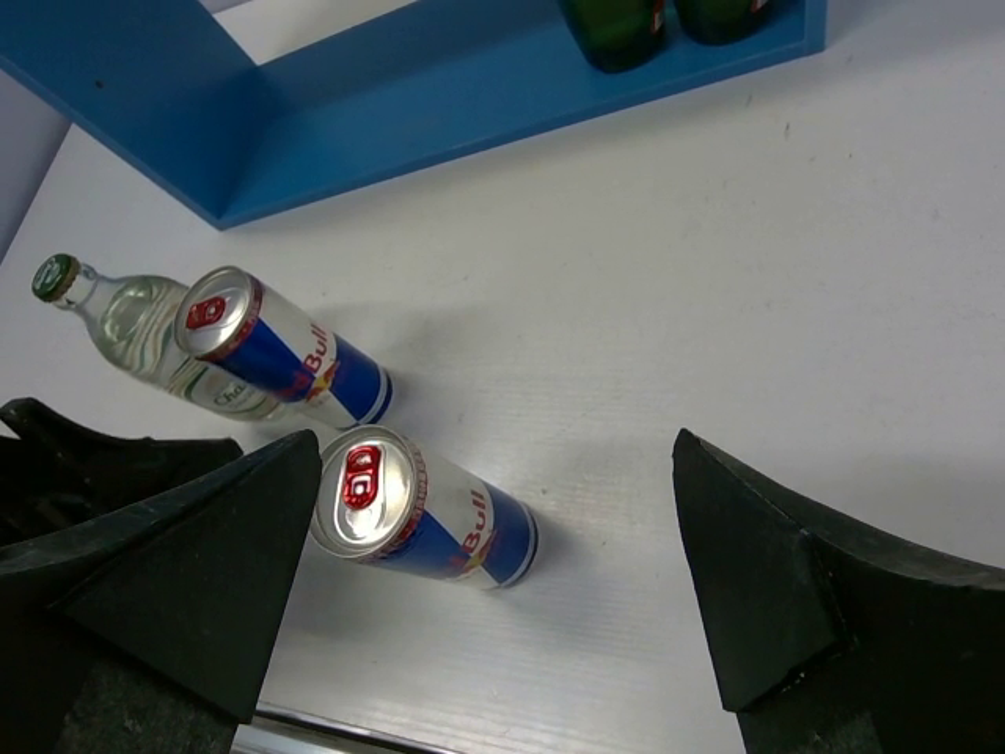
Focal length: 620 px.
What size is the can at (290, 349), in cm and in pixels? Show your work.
Actual span ≈ 13.7 cm
Edge pixels: (185, 297), (390, 400)
Span in pixels = √((390 − 185)² + (400 − 297)²) = 229 px
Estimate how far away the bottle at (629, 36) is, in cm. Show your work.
Actual span ≈ 6.3 cm
Edge pixels: (573, 36), (665, 36)
Span in pixels = 665 − 573 = 92 px
Distance = focal length × actual span / span in pixels = 620 × 6.3 / 92 = 42.5 cm
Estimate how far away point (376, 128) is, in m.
0.521
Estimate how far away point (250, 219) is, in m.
0.550
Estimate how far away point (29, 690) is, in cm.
6.4
